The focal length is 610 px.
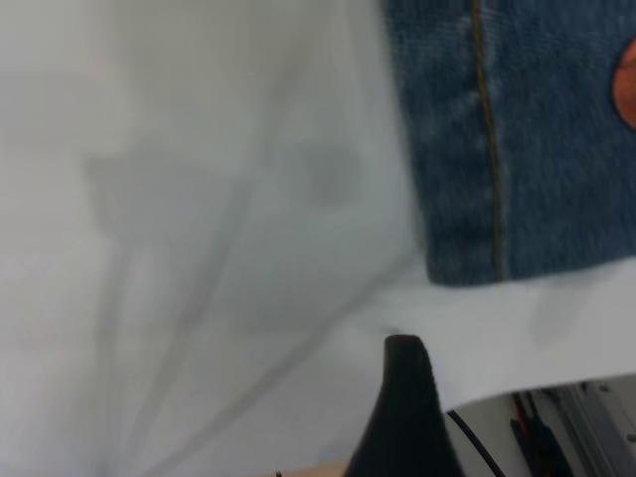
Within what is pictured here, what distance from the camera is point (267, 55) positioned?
0.384 feet

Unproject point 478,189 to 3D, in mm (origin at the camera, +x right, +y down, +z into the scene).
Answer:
(34, -12, 133)

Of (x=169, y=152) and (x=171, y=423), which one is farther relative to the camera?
(x=171, y=423)

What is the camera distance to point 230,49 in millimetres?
116

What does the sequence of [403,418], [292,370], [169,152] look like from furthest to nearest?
1. [292,370]
2. [169,152]
3. [403,418]

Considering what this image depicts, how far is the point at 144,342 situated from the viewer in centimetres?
15.9

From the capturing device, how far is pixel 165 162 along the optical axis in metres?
0.128

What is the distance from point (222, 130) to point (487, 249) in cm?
6.5

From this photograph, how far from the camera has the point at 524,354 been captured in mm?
179

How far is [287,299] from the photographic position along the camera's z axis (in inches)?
6.11

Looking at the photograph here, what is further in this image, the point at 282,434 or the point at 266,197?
the point at 282,434

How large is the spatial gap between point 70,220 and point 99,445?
8.1 centimetres

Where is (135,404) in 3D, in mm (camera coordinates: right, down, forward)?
(-53, 45, 173)

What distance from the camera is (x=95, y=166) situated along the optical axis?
0.127m

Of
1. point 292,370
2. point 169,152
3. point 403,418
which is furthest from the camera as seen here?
point 292,370

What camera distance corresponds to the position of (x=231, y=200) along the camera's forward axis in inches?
5.34

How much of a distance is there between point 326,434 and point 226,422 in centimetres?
3.2

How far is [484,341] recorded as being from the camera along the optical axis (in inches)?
6.82

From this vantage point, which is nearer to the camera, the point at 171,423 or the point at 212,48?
the point at 212,48

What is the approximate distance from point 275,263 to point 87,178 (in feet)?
0.152

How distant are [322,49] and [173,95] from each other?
0.030 metres

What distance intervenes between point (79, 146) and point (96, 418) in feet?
0.286

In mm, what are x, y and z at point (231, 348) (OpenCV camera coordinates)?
(-25, 28, 164)
